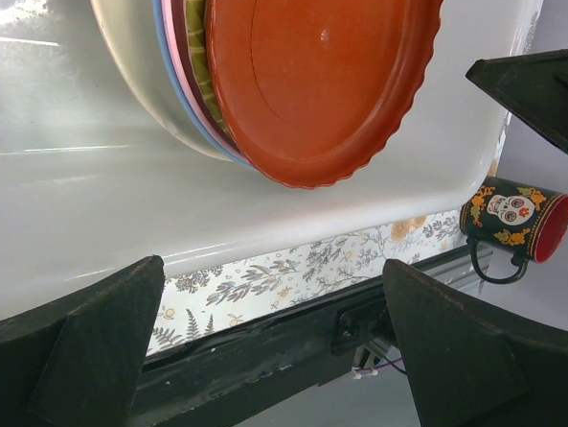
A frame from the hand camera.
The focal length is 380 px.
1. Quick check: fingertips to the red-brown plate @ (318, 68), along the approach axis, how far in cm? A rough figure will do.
Projected onto the approach axis, the distance from the fingertips to the red-brown plate @ (318, 68) comes to 13 cm.
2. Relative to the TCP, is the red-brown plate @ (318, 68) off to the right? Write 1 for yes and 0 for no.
1
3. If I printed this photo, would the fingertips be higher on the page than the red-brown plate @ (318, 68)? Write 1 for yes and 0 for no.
0.
